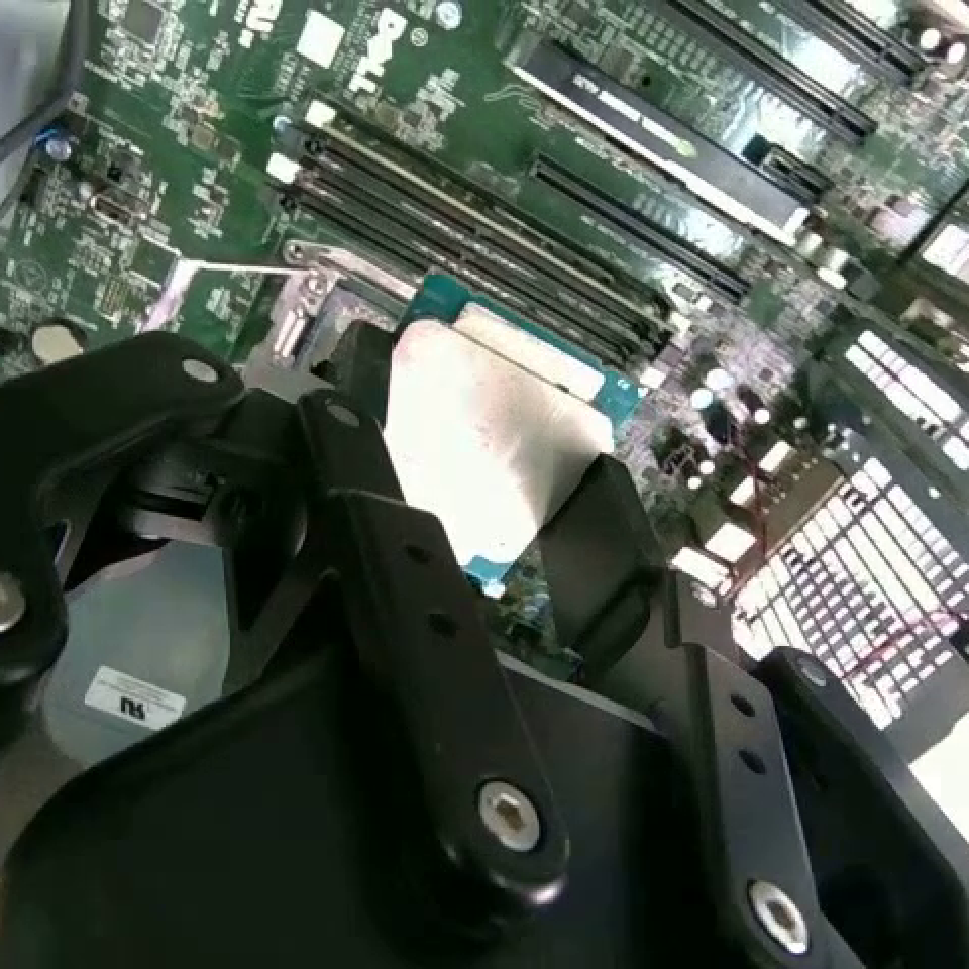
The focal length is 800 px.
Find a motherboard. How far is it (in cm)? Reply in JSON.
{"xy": [610, 116], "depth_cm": 19.8}
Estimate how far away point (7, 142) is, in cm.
24.1
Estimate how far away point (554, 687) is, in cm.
9.1
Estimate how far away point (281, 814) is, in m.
0.064
